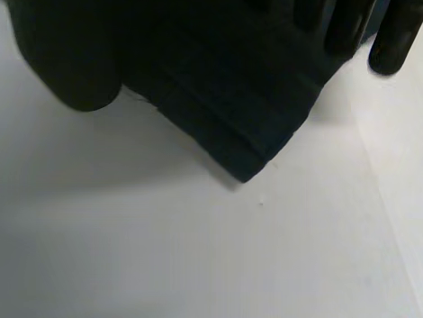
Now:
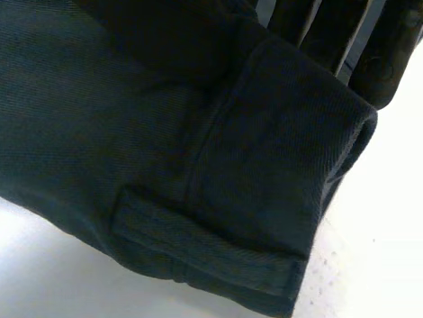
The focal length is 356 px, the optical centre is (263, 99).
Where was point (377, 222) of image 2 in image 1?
out of view
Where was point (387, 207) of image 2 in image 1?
out of view
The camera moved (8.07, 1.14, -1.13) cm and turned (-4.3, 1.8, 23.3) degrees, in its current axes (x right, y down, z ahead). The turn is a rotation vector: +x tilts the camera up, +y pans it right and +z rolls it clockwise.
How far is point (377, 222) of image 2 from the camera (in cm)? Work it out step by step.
Match in image 1: out of view, so can't triangulate
Depth ≈ 18.2 cm
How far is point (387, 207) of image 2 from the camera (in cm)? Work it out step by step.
Match in image 1: out of view, so can't triangulate
Depth ≈ 19.0 cm
